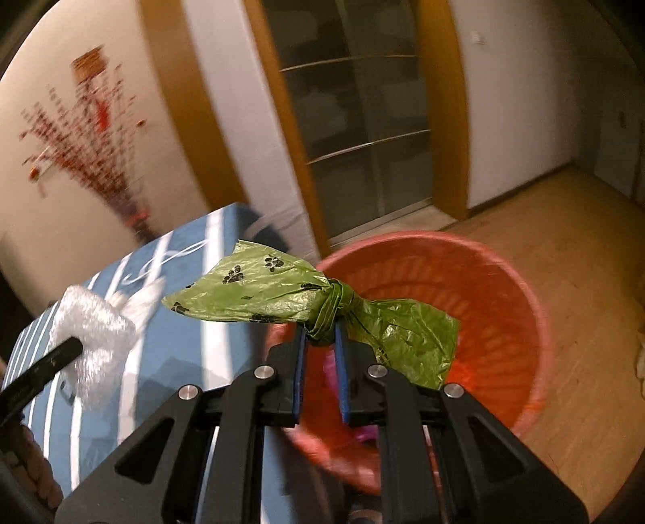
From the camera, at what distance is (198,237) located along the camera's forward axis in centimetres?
42.8

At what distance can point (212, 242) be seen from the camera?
0.396 meters

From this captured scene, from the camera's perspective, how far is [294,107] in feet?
3.379

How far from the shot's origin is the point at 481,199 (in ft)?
4.677

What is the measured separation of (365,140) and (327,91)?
13.88 inches

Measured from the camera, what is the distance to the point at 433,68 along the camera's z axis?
979 millimetres

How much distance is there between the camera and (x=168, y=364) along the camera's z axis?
21.5 cm

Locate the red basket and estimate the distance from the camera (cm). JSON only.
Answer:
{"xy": [504, 306], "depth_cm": 22.6}

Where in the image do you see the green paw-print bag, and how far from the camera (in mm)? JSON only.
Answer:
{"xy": [306, 300], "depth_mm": 112}

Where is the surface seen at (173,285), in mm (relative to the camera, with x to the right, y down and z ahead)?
(-225, 34, 327)

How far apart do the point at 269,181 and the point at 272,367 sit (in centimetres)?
93.1

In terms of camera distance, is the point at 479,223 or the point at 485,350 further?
the point at 479,223

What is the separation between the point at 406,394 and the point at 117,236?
1.148m

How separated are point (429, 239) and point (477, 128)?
1365 millimetres

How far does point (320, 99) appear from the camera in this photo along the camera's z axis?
1.044 metres

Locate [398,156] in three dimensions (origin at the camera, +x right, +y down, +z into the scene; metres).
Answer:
(0.464, -0.642, 1.369)

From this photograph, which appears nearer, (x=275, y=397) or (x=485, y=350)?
(x=275, y=397)

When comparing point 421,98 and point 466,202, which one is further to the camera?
point 466,202

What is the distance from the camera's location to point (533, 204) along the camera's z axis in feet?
4.659
